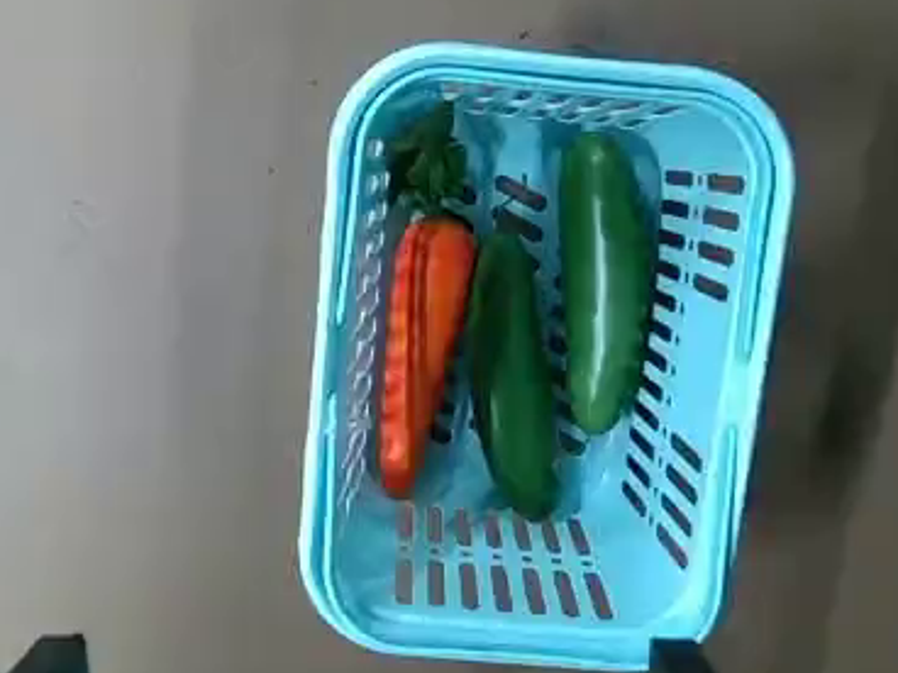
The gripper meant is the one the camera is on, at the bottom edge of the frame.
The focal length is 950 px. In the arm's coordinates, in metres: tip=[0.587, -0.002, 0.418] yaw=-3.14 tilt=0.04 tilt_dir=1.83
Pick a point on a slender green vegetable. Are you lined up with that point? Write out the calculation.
Slender green vegetable: pixel (606, 237)
Where the gripper would land: (407, 309)
Error right in the image ≈ 0.109 m
Error up in the image ≈ 0.039 m
Image right, in the arm's axes = (cos(yaw), sin(yaw)) = (cos(-3.14), sin(-3.14)) = (-1.000, -0.002)
Image up, in the arm's axes = (-sin(yaw), cos(yaw)) = (0.002, -1.000)
Move = error right · image right + error up · image up = 0.109 · (-1.000, -0.002) + 0.039 · (0.002, -1.000) = (-0.109, -0.039) m
New position = tip + move = (0.587, -0.002) + (-0.109, -0.039) = (0.478, -0.041) m
Distance to move = √((-0.109)² + (-0.039)²) = 0.116 m
Lined up (within 0.02 m)? 0.116 ≥ 0.02, so no
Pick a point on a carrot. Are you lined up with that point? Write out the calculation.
Carrot: pixel (433, 269)
Where the gripper would land: (407, 309)
Error right in the image ≈ 0.014 m
Error up in the image ≈ 0.022 m
Image right, in the arm's axes = (cos(yaw), sin(yaw)) = (cos(-3.14), sin(-3.14)) = (-1.000, -0.002)
Image up, in the arm's axes = (-sin(yaw), cos(yaw)) = (0.002, -1.000)
Move = error right · image right + error up · image up = 0.014 · (-1.000, -0.002) + 0.022 · (0.002, -1.000) = (-0.014, -0.022) m
New position = tip + move = (0.587, -0.002) + (-0.014, -0.022) = (0.573, -0.024) m
Distance to move = √((-0.014)² + (-0.022)²) = 0.026 m
Lined up (within 0.02 m)? 0.026 ≥ 0.02, so no
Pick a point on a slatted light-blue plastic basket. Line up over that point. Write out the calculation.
Slatted light-blue plastic basket: pixel (438, 574)
Where the gripper would land: (407, 309)
Error right in the image ≈ 0.015 m
Error up in the image ≈ -0.129 m
Image right, in the arm's axes = (cos(yaw), sin(yaw)) = (cos(-3.14), sin(-3.14)) = (-1.000, -0.002)
Image up, in the arm's axes = (-sin(yaw), cos(yaw)) = (0.002, -1.000)
Move = error right · image right + error up · image up = 0.015 · (-1.000, -0.002) + (-0.129) · (0.002, -1.000) = (-0.015, 0.129) m
New position = tip + move = (0.587, -0.002) + (-0.015, 0.129) = (0.572, 0.127) m
Distance to move = √((-0.015)² + 0.129²) = 0.130 m
Lined up before moving (within 0.02 m)? 0.130 ≥ 0.02, so no
